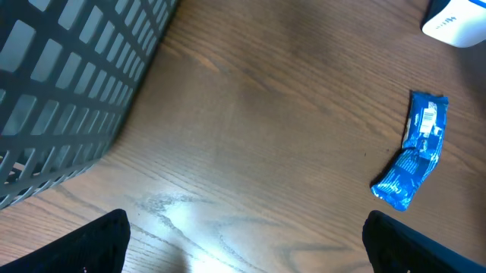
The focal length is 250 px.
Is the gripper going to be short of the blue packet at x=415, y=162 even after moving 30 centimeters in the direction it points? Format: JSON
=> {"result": false}
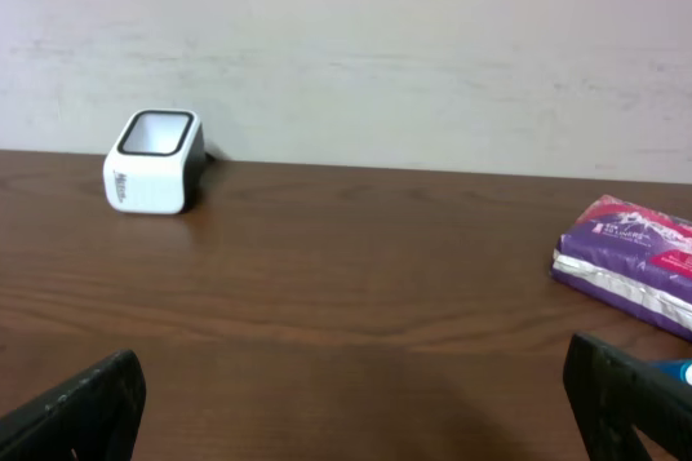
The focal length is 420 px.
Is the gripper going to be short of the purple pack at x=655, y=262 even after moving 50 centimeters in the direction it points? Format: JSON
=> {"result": false}
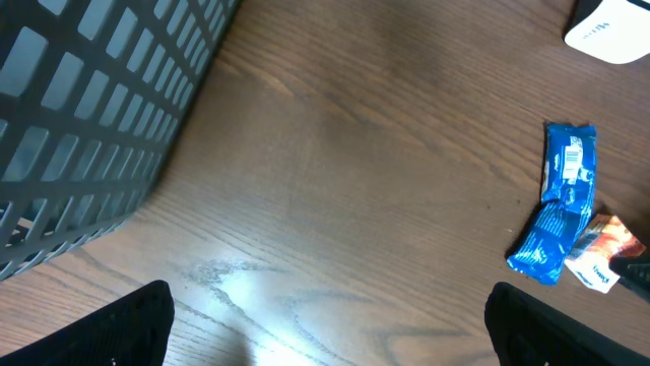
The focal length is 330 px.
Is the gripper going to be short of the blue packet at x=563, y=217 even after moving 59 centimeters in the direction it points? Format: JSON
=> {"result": false}
